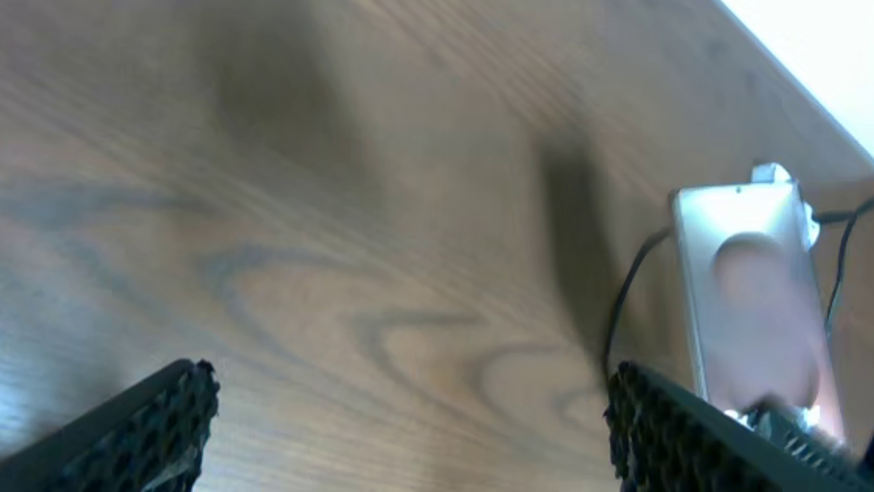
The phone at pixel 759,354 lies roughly 10.1 inches from the fingertips.
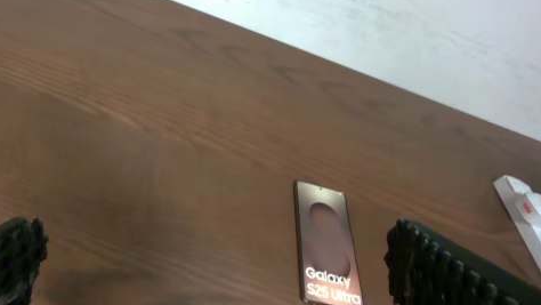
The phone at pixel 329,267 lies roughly 15.9 inches from the fingertips.
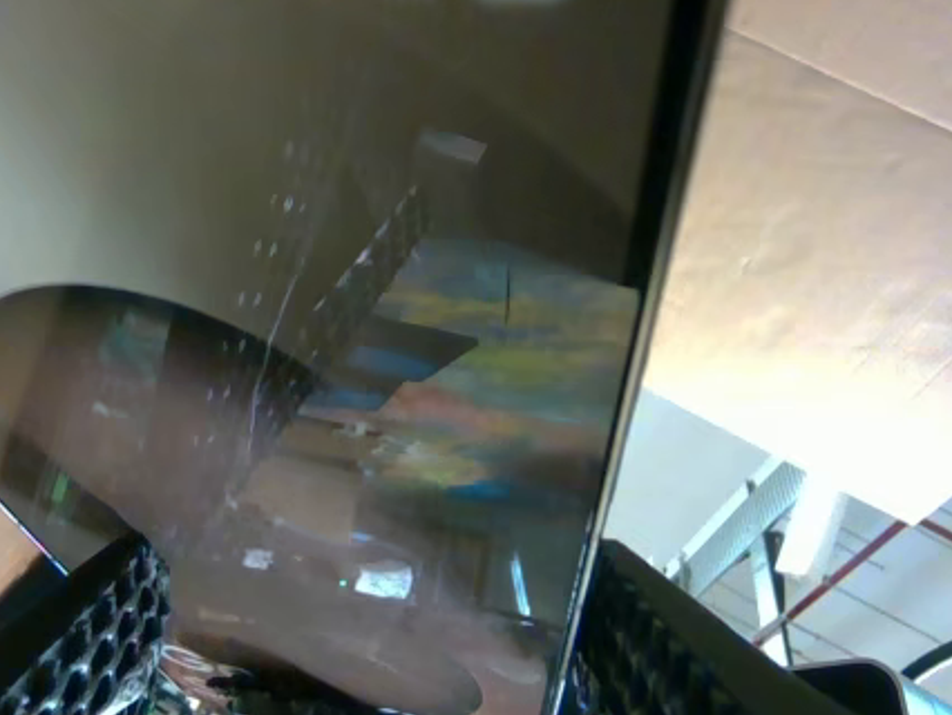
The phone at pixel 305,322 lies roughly 1.6 inches from the fingertips.
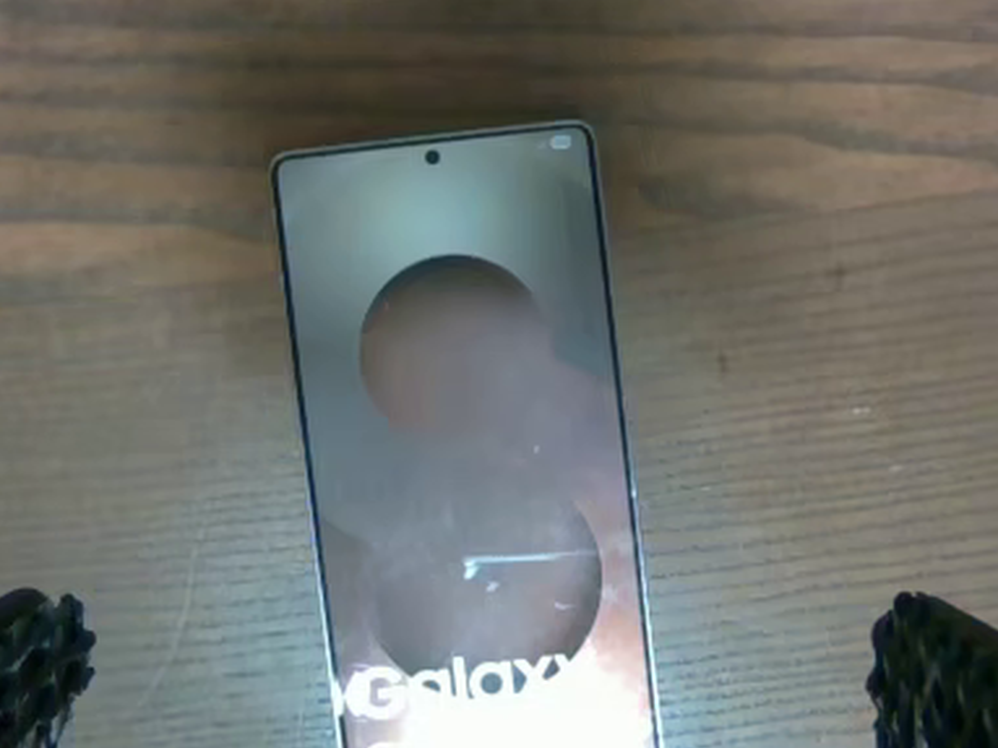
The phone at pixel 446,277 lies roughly 4.4 inches from the fingertips.
